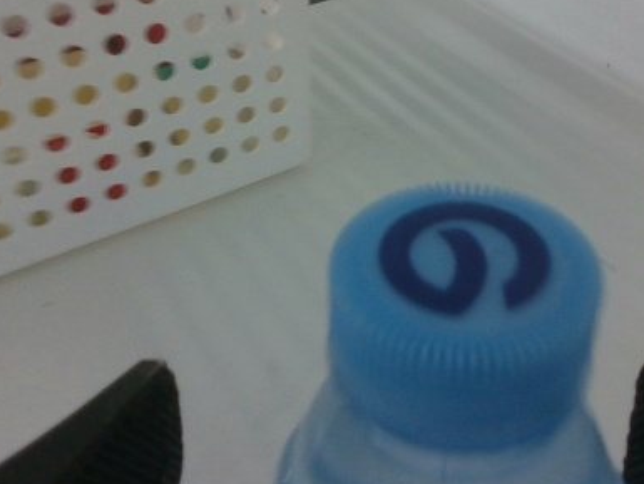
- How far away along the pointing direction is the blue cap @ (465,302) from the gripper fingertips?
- Something like 0.173 meters.
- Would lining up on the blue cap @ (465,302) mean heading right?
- Yes.
